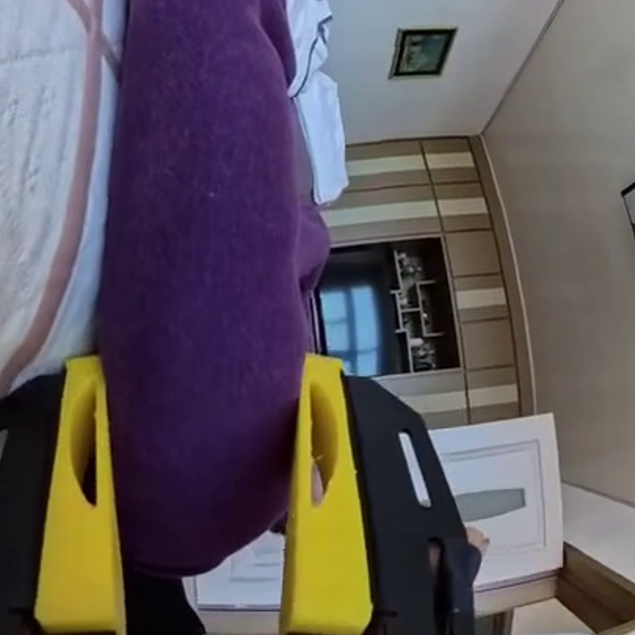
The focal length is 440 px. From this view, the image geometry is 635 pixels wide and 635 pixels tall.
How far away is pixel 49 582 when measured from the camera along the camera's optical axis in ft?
0.174

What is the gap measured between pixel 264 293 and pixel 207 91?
1.88 inches

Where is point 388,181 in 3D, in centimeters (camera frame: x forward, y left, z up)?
(452.0, -76.4, 138.2)

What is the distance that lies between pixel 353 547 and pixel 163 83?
0.104 metres

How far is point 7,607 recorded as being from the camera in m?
0.047

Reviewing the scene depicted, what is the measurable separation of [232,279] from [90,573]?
0.065 meters

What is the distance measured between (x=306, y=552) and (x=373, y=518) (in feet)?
0.050

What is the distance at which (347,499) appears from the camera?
8.1 centimetres

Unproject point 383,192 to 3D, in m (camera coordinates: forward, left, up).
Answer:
(4.512, -0.707, 1.264)

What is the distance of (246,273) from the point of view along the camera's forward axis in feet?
0.314

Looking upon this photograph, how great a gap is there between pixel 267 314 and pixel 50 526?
0.208 ft

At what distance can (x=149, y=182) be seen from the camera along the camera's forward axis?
90mm

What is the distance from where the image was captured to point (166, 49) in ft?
0.295

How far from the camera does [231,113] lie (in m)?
0.093

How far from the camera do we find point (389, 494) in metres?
0.084

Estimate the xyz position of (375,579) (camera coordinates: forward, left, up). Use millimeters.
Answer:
(68, -12, -44)

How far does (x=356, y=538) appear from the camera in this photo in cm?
7.5

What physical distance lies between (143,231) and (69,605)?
7.6 cm
